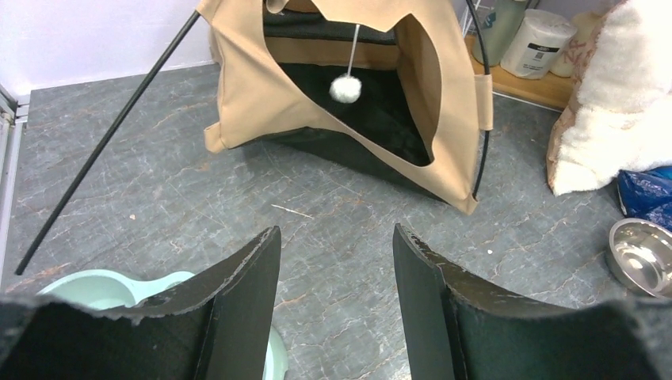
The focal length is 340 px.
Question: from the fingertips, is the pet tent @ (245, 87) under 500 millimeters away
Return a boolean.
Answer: true

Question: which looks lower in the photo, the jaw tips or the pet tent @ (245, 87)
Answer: the jaw tips

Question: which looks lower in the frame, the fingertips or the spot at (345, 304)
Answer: the spot at (345, 304)

